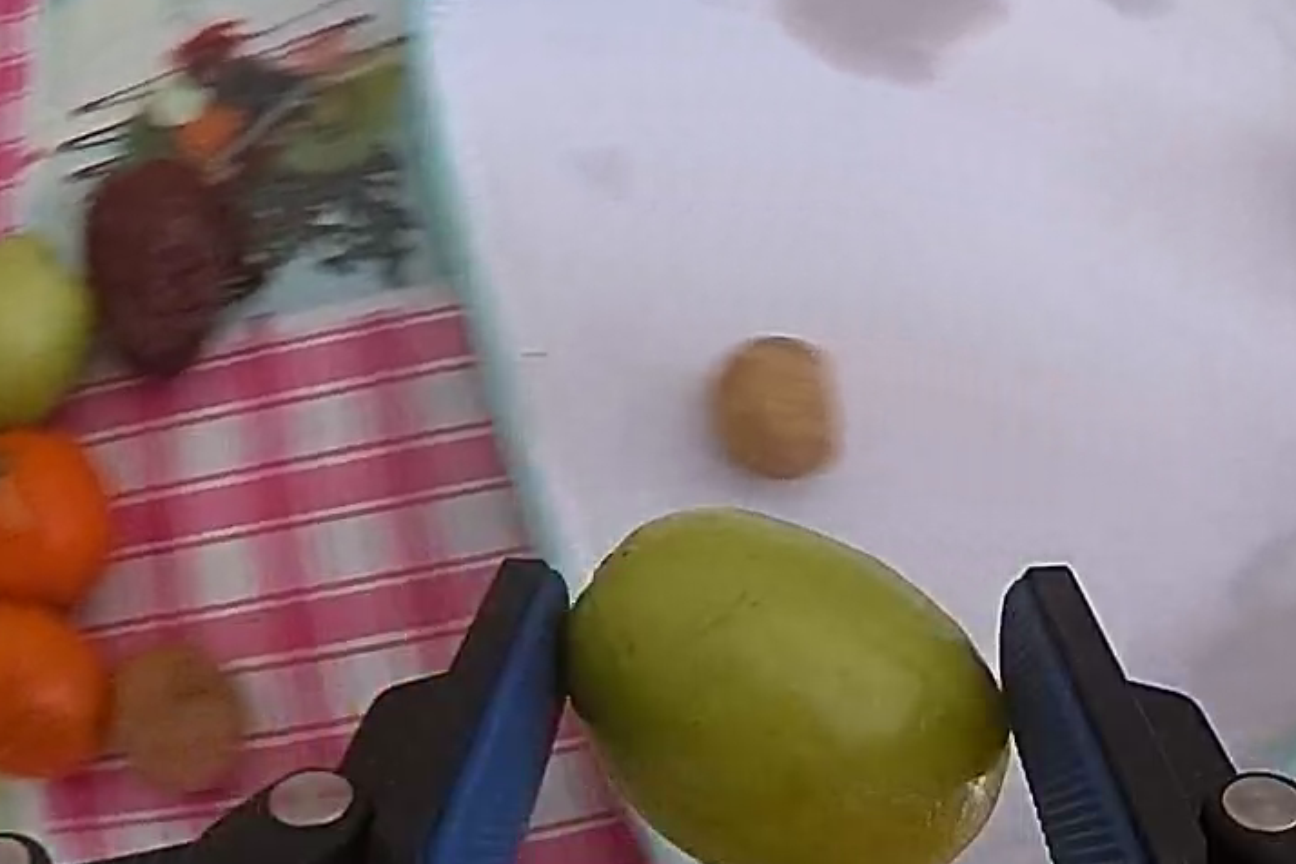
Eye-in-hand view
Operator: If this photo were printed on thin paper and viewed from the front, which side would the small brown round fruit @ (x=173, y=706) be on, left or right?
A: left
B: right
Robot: A
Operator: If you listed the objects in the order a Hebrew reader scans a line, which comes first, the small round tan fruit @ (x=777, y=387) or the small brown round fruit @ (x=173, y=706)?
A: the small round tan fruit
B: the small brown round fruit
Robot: A
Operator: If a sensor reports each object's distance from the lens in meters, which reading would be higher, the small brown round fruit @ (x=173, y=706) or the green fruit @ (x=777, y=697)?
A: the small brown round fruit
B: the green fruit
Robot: A
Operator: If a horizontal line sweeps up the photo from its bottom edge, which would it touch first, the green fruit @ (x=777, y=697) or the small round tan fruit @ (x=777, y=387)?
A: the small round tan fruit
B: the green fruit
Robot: B
